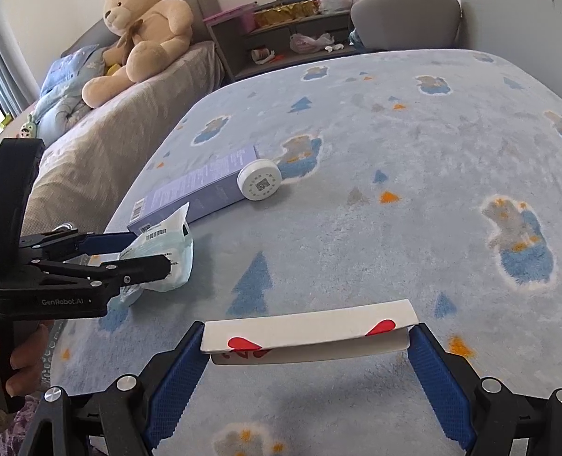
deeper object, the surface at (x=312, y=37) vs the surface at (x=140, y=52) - The surface at (x=312, y=37).
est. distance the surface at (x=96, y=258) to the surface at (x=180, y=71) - 1161 millimetres.
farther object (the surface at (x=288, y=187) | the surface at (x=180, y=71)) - The surface at (x=180, y=71).
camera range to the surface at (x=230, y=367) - 166 millimetres.
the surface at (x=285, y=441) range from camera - 124 millimetres.
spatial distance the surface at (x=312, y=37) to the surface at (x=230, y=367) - 1576 millimetres.
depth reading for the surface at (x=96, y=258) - 297 millimetres.
